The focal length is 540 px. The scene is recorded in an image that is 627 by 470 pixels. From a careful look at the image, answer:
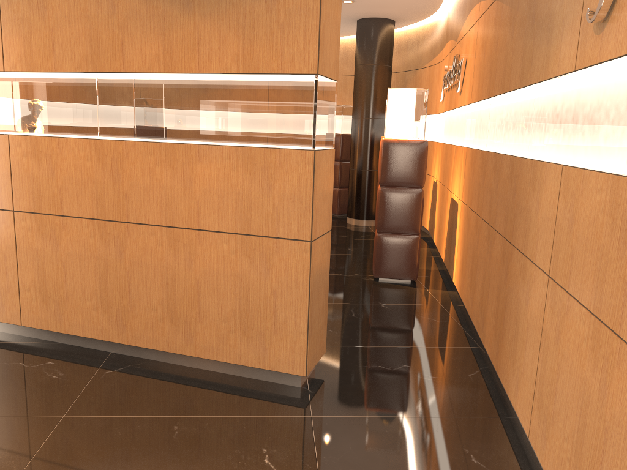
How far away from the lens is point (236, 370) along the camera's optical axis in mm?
3460

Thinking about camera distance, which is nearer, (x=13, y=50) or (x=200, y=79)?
(x=200, y=79)

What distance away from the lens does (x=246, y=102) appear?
3.08 m

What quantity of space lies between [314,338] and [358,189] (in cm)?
592

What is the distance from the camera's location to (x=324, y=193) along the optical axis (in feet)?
10.6

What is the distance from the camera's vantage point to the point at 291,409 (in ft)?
10.1

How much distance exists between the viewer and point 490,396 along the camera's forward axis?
10.9 feet

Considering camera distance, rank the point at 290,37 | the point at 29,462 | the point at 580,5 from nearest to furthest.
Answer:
1. the point at 580,5
2. the point at 29,462
3. the point at 290,37

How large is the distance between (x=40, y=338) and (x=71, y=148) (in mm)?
1430

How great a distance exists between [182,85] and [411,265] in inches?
130

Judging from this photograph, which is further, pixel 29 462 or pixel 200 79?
pixel 200 79

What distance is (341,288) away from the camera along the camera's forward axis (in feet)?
17.9

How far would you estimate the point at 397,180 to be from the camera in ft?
18.2

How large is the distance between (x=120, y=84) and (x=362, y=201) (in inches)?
239

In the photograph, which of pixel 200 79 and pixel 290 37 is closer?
pixel 290 37

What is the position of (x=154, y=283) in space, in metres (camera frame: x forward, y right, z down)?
(3.47, -1.01, 0.31)

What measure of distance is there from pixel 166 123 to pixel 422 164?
2.99m

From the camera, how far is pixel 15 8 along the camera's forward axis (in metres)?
3.43

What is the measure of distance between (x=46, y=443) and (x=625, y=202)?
274cm

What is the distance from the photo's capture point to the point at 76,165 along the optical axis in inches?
138

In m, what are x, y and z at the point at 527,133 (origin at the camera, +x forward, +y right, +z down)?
(3.06, 1.21, -0.57)

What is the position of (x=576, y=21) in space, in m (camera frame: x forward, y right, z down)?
(2.36, 1.14, -0.93)

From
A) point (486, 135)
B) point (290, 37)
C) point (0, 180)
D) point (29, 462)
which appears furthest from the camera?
point (486, 135)
